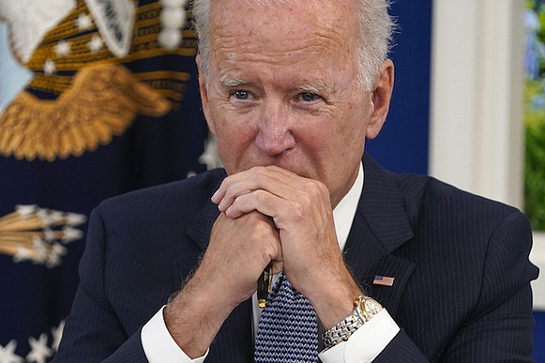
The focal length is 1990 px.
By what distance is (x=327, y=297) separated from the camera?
324 cm

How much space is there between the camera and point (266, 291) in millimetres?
3386

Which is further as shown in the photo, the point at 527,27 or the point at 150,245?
the point at 527,27

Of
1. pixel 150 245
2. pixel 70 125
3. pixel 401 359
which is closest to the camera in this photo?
pixel 401 359

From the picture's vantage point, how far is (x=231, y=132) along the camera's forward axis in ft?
11.3

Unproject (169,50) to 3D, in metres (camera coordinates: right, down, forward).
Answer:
(-0.30, -0.38, 5.72)

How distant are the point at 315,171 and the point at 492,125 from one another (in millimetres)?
2841

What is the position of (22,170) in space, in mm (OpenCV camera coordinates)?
(-700, -32, 5575)

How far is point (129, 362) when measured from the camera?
10.9 ft

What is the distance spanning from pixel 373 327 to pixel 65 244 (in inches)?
101

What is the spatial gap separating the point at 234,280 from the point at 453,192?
0.81 metres

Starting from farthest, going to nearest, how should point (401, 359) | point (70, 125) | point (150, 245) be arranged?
point (70, 125), point (150, 245), point (401, 359)

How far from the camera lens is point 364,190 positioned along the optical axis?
3.90 m

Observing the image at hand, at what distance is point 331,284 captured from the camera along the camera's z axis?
3248 mm

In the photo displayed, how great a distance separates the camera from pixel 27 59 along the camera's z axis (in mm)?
5579

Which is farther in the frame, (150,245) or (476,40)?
(476,40)

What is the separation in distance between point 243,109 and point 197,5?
0.24 meters

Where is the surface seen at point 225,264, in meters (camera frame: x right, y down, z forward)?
(-0.08, 0.14, 3.29)

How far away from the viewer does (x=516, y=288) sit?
3636mm

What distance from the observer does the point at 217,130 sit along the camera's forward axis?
3518 millimetres

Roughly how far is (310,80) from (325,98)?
61 millimetres

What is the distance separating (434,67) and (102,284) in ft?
7.72

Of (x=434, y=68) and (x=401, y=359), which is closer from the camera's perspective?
(x=401, y=359)
